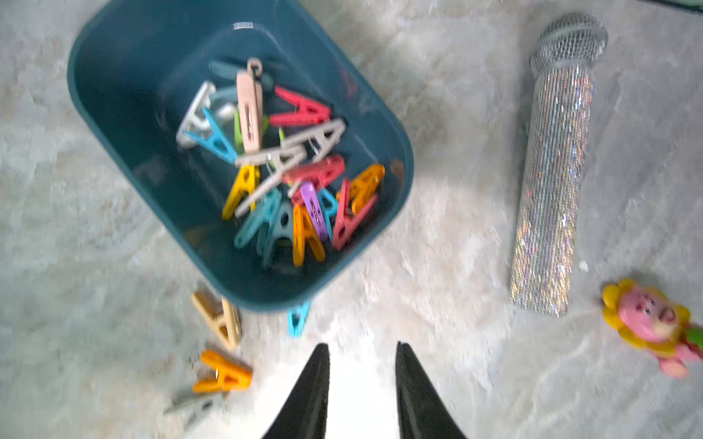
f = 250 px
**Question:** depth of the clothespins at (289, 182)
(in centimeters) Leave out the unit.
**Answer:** 20.6

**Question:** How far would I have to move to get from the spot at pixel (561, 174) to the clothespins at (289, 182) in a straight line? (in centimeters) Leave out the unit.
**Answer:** 21.7

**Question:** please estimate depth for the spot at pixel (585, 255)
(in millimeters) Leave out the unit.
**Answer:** 230

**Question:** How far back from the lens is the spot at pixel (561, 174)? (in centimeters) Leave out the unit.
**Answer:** 19.3

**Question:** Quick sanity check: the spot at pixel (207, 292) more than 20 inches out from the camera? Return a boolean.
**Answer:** False

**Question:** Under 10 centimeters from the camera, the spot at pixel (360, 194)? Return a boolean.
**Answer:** False

